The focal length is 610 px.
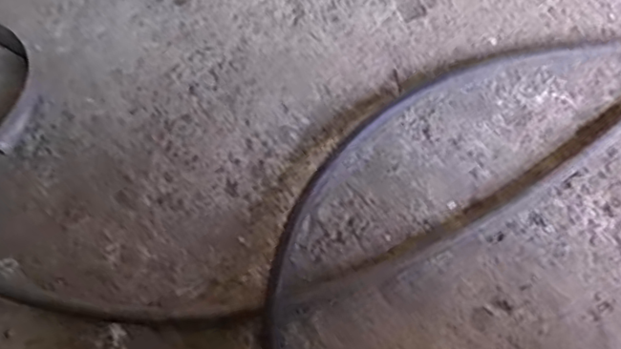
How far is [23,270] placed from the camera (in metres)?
0.567

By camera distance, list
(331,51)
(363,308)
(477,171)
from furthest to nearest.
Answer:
(331,51) > (477,171) > (363,308)

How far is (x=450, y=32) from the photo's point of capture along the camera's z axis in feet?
2.322

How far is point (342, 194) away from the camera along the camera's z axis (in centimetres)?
61.4

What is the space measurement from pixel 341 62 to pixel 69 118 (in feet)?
0.988

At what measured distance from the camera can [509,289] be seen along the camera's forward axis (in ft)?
1.863

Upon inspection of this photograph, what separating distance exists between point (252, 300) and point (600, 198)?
1.161ft

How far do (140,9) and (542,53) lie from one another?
17.98 inches

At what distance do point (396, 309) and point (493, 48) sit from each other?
0.326 meters

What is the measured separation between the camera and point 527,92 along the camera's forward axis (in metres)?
0.669

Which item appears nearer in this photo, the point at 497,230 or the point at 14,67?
the point at 497,230

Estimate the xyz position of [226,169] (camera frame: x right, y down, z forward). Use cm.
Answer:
(-8.5, -0.5, 62.6)

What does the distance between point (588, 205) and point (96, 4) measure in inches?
22.86

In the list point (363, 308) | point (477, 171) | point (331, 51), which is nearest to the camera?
point (363, 308)

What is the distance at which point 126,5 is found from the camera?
2.369 feet

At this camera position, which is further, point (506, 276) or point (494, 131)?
point (494, 131)

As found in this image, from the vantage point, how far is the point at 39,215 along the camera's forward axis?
0.595 m

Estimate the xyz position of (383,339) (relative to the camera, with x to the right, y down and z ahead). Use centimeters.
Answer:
(6.5, 14.8, 54.5)

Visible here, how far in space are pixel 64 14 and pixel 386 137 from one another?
39.9 centimetres

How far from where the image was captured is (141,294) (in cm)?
56.2

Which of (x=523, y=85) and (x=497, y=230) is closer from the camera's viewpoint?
(x=497, y=230)

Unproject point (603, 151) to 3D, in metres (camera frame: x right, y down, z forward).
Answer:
(0.298, -0.023, 0.636)

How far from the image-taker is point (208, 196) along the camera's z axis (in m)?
0.611
